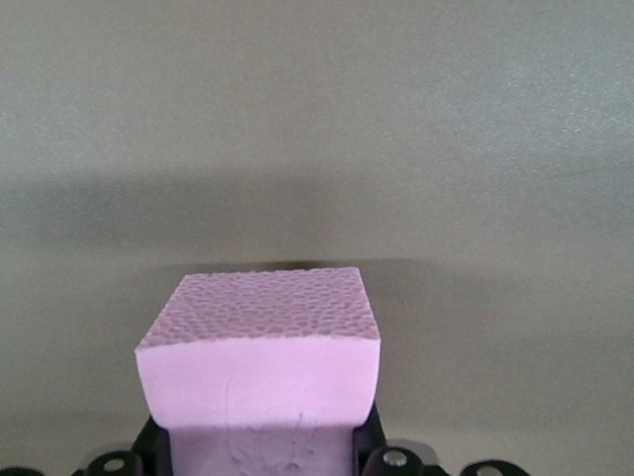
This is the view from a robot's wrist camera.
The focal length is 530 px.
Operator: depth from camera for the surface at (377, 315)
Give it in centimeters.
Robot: Roughly 22 cm
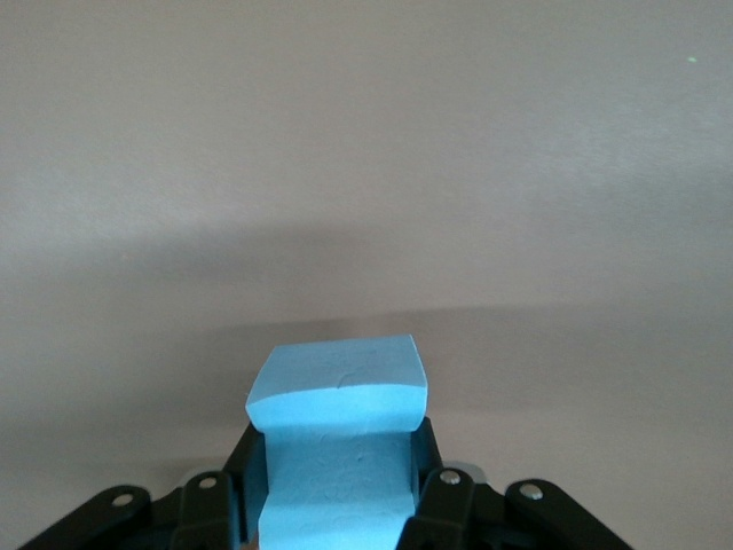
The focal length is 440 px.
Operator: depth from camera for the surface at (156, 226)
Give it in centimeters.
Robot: Roughly 27 cm
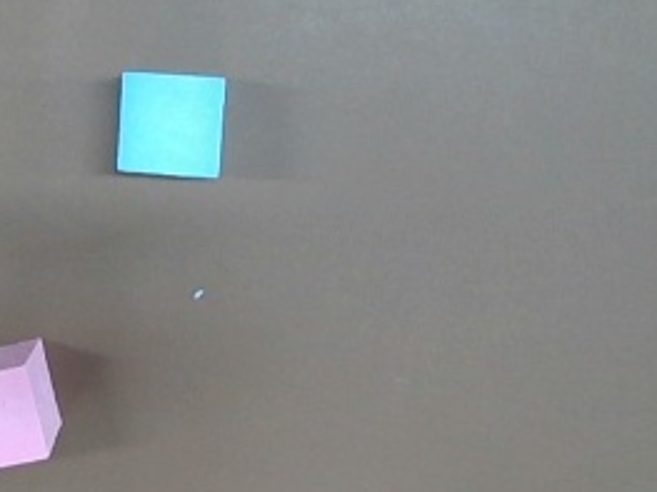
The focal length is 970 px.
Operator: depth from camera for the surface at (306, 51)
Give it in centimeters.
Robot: Roughly 62 cm
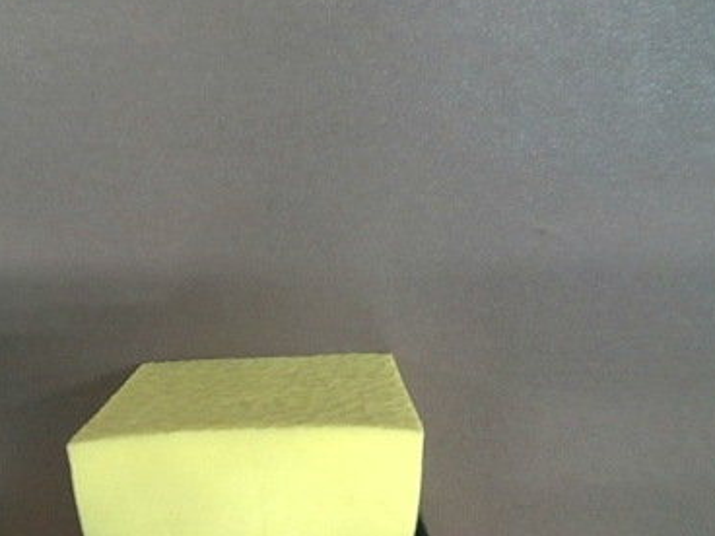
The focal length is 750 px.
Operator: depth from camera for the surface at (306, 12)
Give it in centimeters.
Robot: Roughly 17 cm
